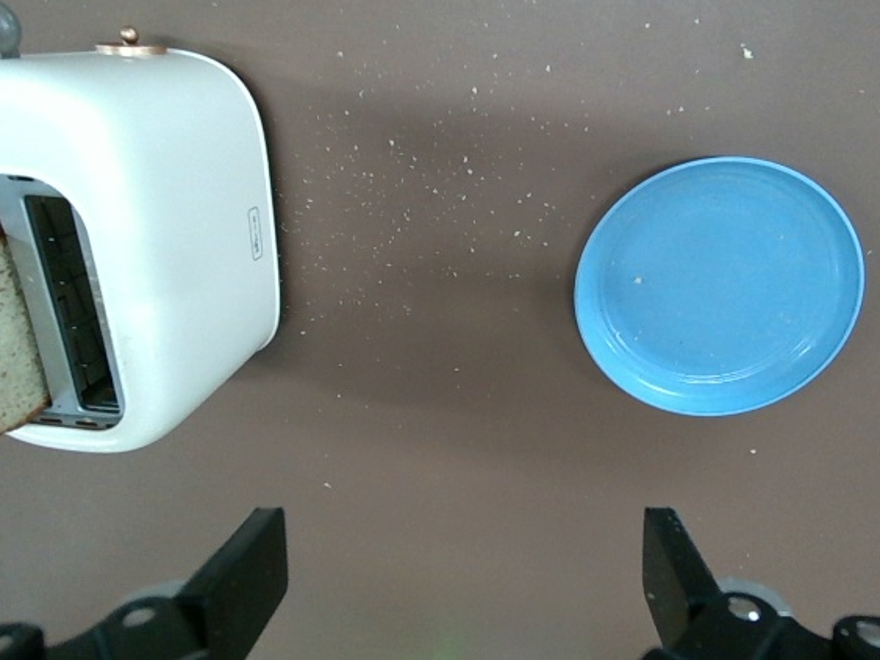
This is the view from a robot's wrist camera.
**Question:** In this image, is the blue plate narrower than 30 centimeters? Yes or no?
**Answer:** yes

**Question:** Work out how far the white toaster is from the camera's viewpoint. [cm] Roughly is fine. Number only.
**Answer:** 32

